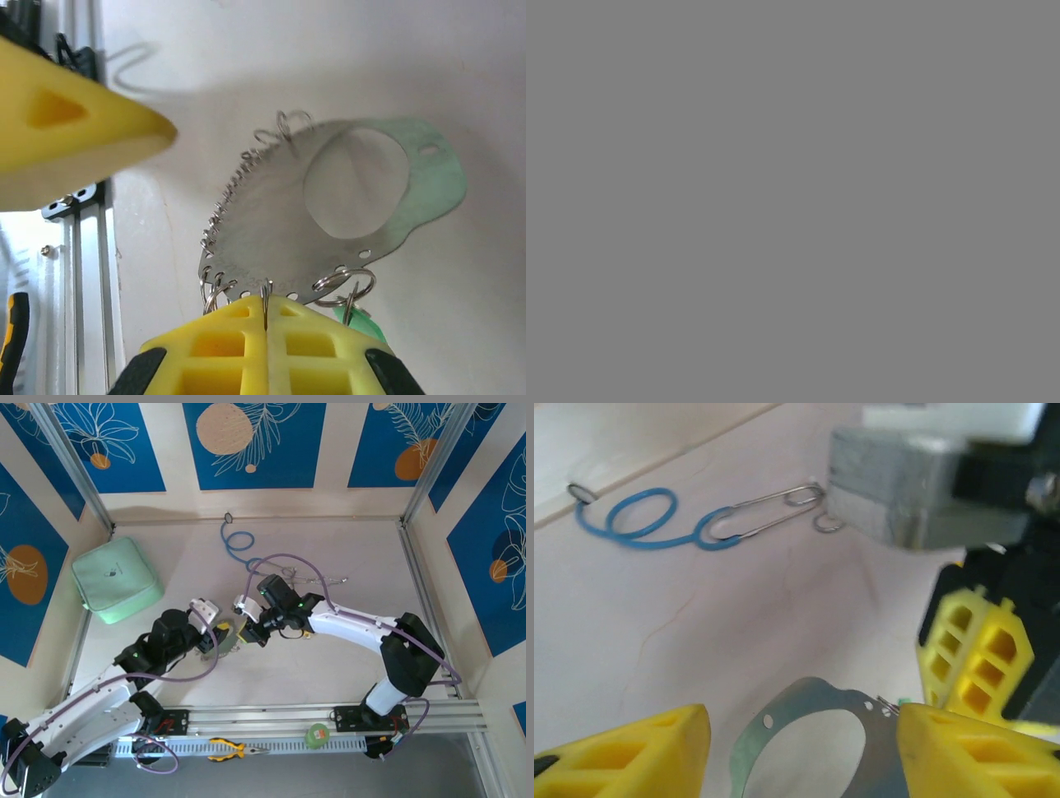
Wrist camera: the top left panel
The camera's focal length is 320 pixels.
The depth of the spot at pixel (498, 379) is 163 millimeters.
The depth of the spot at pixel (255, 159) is 252 millimeters.
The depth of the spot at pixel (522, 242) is 178 millimeters.
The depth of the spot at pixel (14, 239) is 323 millimeters.
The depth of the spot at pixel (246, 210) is 239 millimeters.
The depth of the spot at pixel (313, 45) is 268 millimeters.
